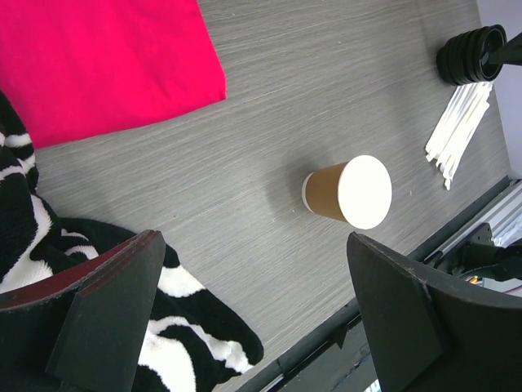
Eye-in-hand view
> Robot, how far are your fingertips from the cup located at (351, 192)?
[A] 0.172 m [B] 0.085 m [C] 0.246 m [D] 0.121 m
C
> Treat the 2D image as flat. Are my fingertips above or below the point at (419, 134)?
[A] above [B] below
B
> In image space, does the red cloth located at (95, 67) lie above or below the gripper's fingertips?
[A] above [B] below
A
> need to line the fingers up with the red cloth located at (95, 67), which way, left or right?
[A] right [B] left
B
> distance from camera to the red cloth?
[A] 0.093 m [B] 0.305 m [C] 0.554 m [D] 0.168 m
B
